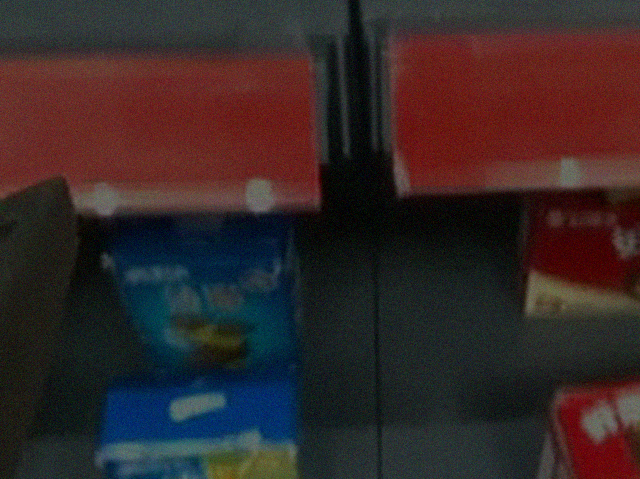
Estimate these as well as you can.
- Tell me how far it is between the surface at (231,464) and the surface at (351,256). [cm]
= 23
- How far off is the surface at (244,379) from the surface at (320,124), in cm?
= 28
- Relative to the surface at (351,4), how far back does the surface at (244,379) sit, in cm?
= 25
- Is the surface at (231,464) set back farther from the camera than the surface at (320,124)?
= Yes
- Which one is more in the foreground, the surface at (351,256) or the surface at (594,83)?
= surface at (594,83)
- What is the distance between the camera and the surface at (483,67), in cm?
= 26
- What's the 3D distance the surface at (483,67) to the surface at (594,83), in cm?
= 3
